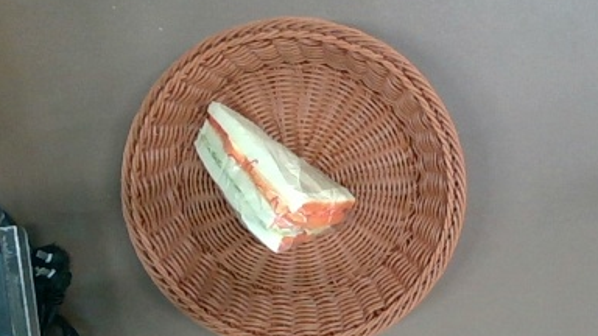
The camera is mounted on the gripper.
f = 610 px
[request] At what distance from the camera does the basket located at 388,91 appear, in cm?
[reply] The camera is 52.4 centimeters from the basket located at 388,91.
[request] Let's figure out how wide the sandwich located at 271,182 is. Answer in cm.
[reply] Something like 6.6 centimeters.
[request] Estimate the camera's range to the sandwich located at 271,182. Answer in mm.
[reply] Approximately 455 millimeters.
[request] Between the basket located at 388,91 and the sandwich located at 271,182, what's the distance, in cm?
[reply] I get 13.7 centimeters.
